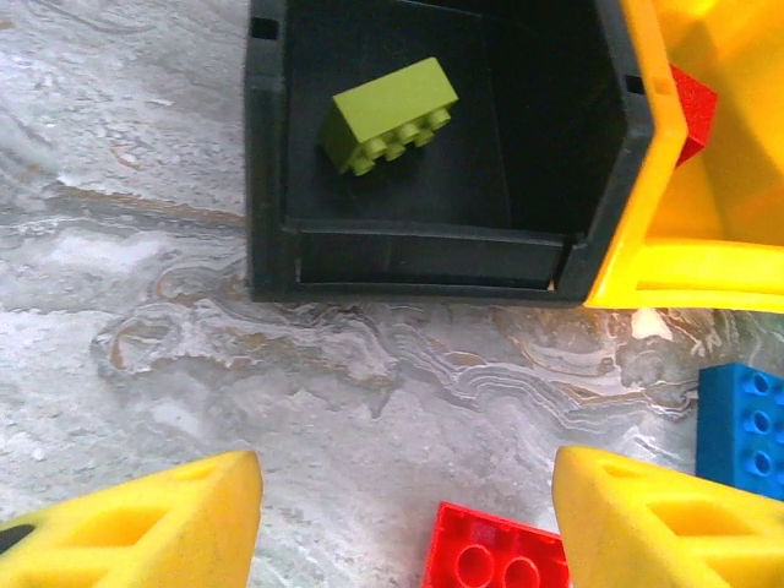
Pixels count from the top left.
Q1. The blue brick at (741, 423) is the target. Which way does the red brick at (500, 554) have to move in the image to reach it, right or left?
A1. right

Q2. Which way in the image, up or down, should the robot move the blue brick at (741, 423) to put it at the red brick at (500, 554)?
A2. down

